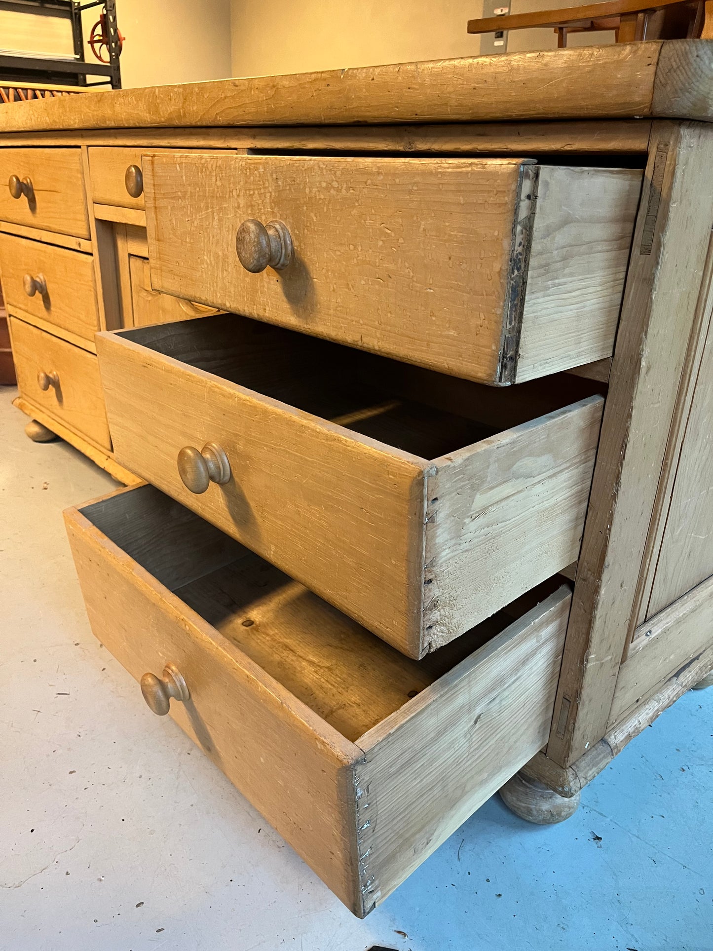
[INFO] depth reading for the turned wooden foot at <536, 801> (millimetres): 1189
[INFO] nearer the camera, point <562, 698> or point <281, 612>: point <562, 698>
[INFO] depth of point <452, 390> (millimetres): 1531
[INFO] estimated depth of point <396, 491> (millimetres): 835
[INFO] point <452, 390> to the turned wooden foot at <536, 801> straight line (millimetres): 669
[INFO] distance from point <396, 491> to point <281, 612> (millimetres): 598
